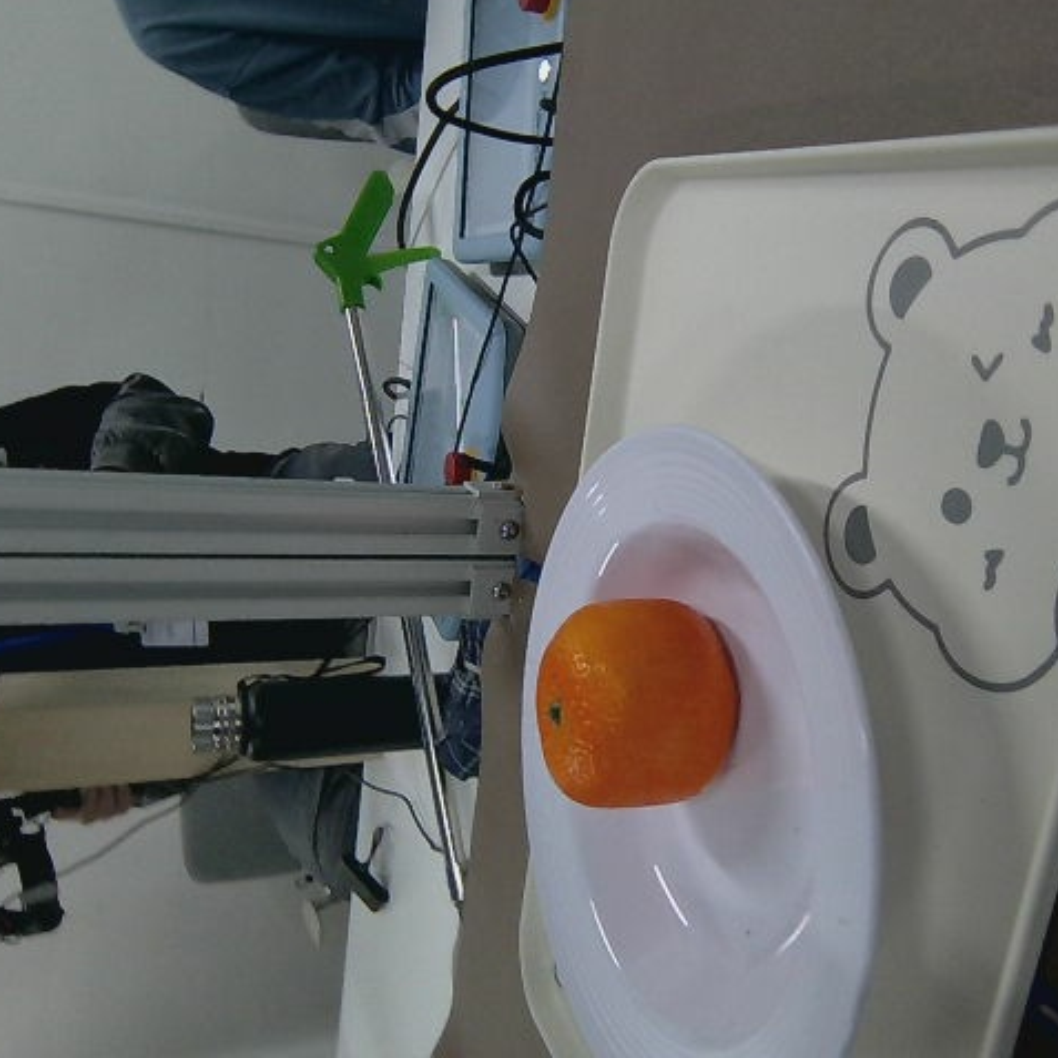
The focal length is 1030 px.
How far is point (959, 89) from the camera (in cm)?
26.1
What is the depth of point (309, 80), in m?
1.36
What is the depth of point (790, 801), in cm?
31.7
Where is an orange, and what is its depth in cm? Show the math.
Pixel: (637, 686)
Edges: (636, 599), (636, 806)
Size in pixels = 806 − 599 = 207 px
True size ≈ 6.7 cm
Depth = focal length × true size / size in pixels = 1030 × 6.7 / 207 = 33.3 cm
